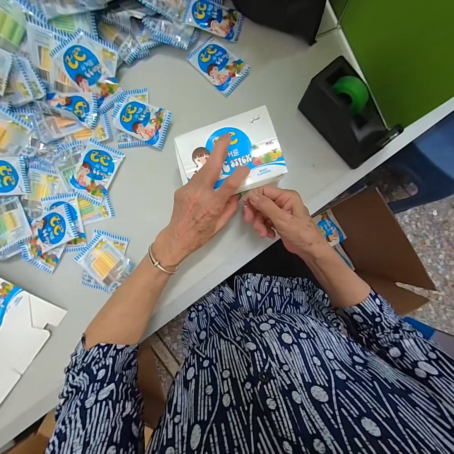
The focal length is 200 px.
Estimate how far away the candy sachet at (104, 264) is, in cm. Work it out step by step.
Endpoints: (104, 232), (104, 291)
Physical size ≈ 10.6 cm
Size in pixels = 291 - 232 = 59 px
Depth = focal length * physical size / size in pixels = 200 * 10.6 / 59 = 35.9 cm
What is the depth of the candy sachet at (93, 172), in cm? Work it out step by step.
Endpoints: (106, 145), (84, 193)
Physical size ≈ 9.5 cm
Size in pixels = sqrt((106 - 84)^2 + (193 - 145)^2) = 53 px
Depth = focal length * physical size / size in pixels = 200 * 9.5 / 53 = 35.8 cm
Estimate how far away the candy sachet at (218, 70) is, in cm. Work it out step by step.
Endpoints: (197, 45), (239, 85)
Physical size ≈ 10.4 cm
Size in pixels = sqrt((239 - 197)^2 + (85 - 45)^2) = 58 px
Depth = focal length * physical size / size in pixels = 200 * 10.4 / 58 = 35.9 cm
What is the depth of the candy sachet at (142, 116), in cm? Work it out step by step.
Endpoints: (112, 114), (171, 114)
Physical size ≈ 10.6 cm
Size in pixels = 171 - 112 = 59 px
Depth = focal length * physical size / size in pixels = 200 * 10.6 / 59 = 35.9 cm
